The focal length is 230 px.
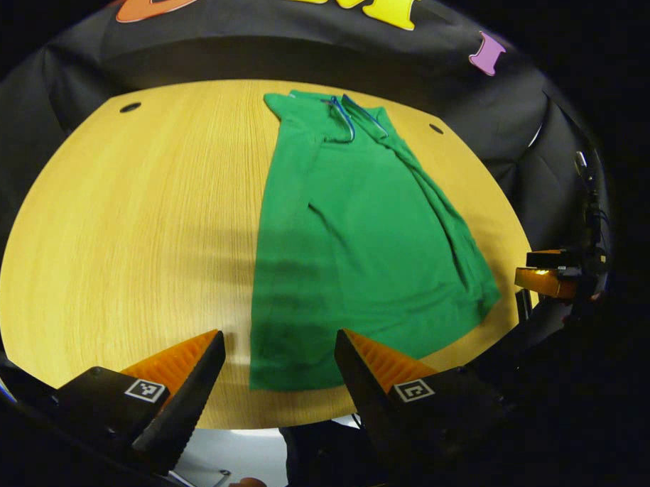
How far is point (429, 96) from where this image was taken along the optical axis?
0.488 meters

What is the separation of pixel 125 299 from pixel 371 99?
0.657 meters

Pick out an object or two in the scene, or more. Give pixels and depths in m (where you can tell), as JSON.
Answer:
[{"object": "wooden table", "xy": [137, 227], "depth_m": 0.150}, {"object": "green polo shirt", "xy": [357, 234]}]

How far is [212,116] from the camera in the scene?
0.255m

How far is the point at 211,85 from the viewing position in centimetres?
32.7

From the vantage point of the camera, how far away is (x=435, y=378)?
0.071m

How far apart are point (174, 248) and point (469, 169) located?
57.2 centimetres

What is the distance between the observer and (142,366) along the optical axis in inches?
2.52

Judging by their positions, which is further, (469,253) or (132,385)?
(469,253)

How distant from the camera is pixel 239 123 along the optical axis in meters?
0.258

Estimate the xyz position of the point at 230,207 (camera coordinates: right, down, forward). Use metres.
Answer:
(-0.084, -0.037, 0.189)

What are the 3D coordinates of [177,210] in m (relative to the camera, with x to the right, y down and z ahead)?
(-0.130, -0.035, 0.171)

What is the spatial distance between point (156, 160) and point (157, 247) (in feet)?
0.435

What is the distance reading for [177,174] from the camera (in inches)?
7.40

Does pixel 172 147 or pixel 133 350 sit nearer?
pixel 133 350

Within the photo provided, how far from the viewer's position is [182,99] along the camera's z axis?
277 mm

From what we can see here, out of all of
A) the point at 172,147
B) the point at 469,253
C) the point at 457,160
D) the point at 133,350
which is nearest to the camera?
the point at 133,350

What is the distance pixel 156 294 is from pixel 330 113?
0.378 meters
